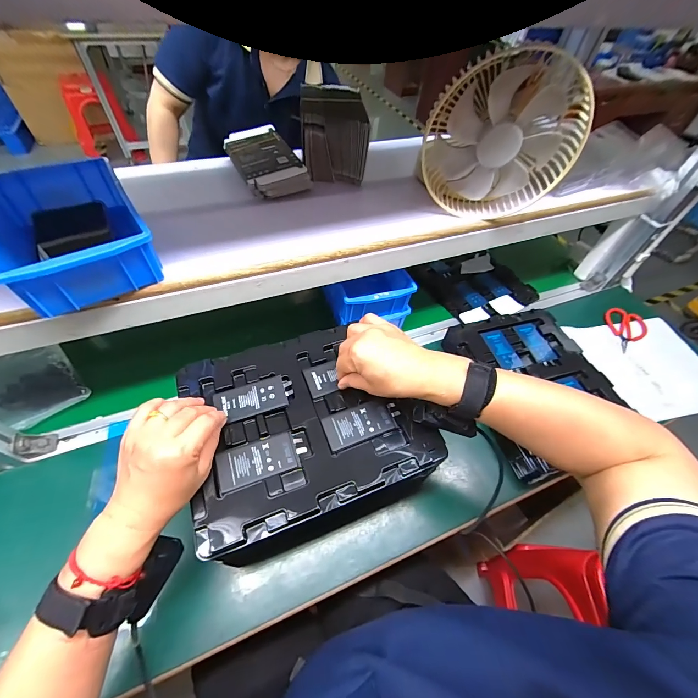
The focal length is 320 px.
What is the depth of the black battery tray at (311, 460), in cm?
38.8
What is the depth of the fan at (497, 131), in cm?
44.4
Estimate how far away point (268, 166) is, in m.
0.501
